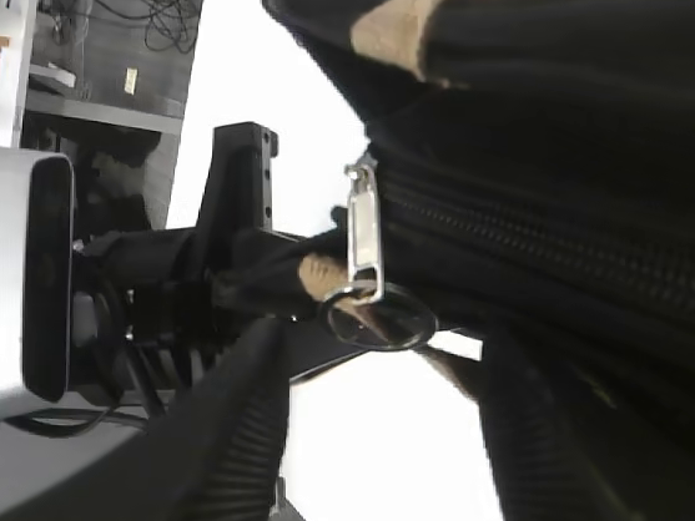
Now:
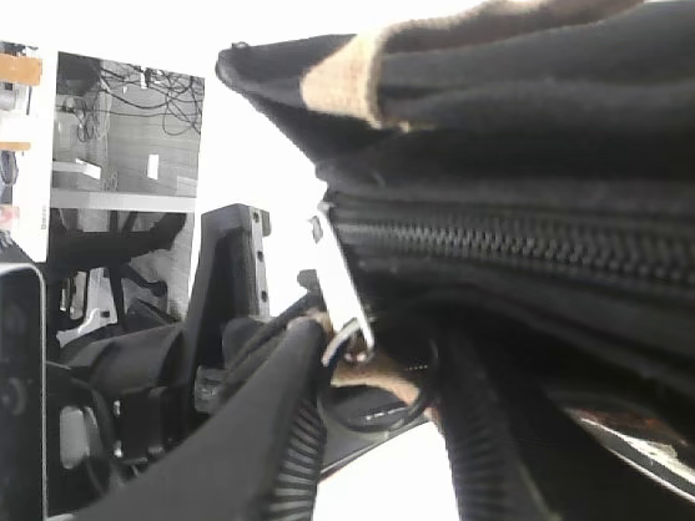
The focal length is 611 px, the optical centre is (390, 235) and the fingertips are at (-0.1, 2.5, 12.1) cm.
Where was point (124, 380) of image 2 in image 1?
[136, 272]
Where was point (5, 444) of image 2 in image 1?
[38, 309]
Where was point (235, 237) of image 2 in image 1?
[245, 153]
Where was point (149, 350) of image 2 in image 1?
[160, 248]
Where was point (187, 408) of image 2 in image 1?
[200, 302]
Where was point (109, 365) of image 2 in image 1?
[119, 258]
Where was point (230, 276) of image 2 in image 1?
[239, 189]
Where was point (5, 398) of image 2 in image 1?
[38, 270]
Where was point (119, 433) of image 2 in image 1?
[129, 319]
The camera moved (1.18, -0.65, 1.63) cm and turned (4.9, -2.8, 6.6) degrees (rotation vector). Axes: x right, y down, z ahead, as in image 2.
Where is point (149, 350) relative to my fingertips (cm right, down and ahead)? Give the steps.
Match in image 1: (160, 248)
Lens distortion: small
Corrected for the turn = (160, 248) rotated by (-4.9, 2.8, -6.6) degrees = (198, 324)
Shift in x = 198 − 149 = 49 px
Pixels from centre = 198 − 390 = -192 px
Depth = (focal length × move right − pixels from centre × move ahead) / shift = (611 × 1.18 − (-192) × 1.63) / 49 = (720.98 − (-312.96)) / 49 = 1033.94 / 49 = 21.1 cm
Right of the camera = (x − centre x) × depth / focal length = (149 − 390) × 21.1 / 611 = -8.3 cm
Down from the camera = (y − centre y) × depth / focal length = (350 − 235) × 21.1 / 611 = 4.0 cm
From the fingertips = (right, down, depth) − fingertips = (-8.3, 4.0, 21.1) − (-0.1, 2.5, 12.1) = (-8.2, 1.5, 9.0) cm
Would the fingertips close on that exact spot? no
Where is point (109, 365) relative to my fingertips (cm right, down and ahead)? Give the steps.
Match in image 1: (119, 258)
Lens distortion: small
Corrected for the turn = (119, 258) rotated by (-4.9, 2.8, -6.6) degrees = (159, 339)
Shift in x = 159 − 109 = 50 px
Pixels from centre = 159 − 390 = -231 px
Depth = (focal length × move right − pixels from centre × move ahead) / shift = (611 × 1.18 − (-231) × 1.63) / 50 = (720.98 − (-376.53)) / 50 = 1097.51 / 50 = 22.0 cm
Right of the camera = (x − centre x) × depth / focal length = (109 − 390) × 22.0 / 611 = -10.1 cm
Down from the camera = (y − centre y) × depth / focal length = (365 − 235) × 22.0 / 611 = 4.7 cm
From the fingertips = (right, down, depth) − fingertips = (-10.1, 4.7, 22.0) − (-0.1, 2.5, 12.1) = (-10.0, 2.2, 9.9) cm
Would the fingertips close on that exact spot? no
